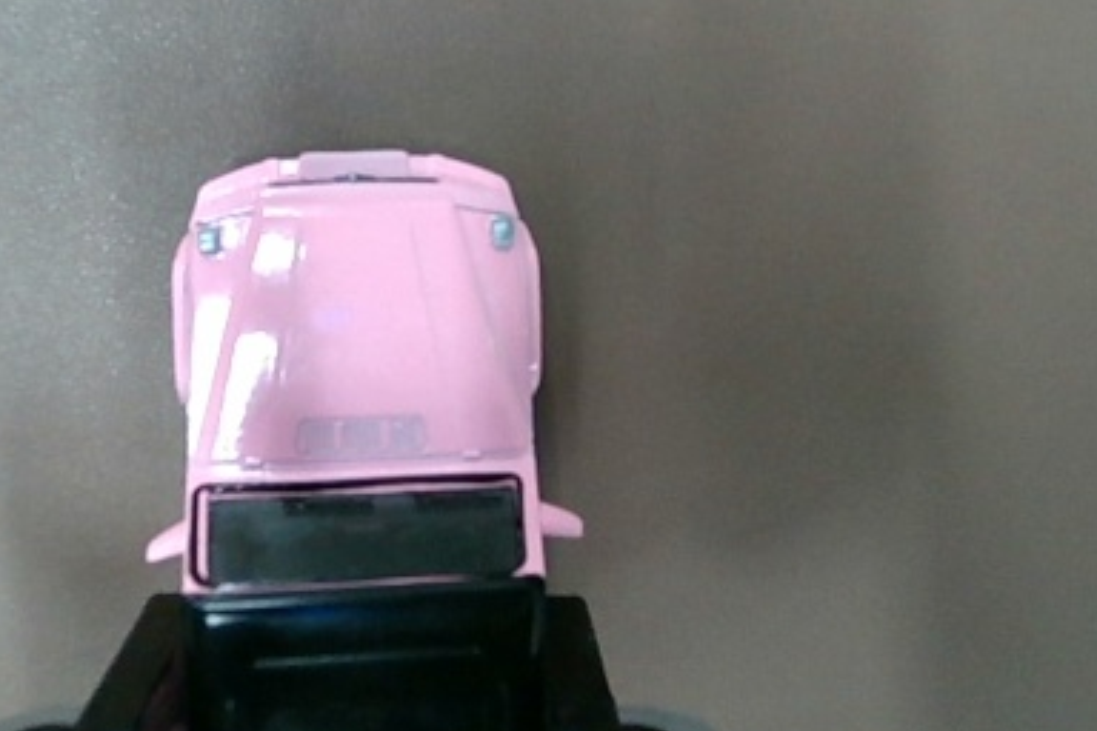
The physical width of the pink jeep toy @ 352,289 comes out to five centimetres.
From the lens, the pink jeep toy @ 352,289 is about fifteen centimetres away.
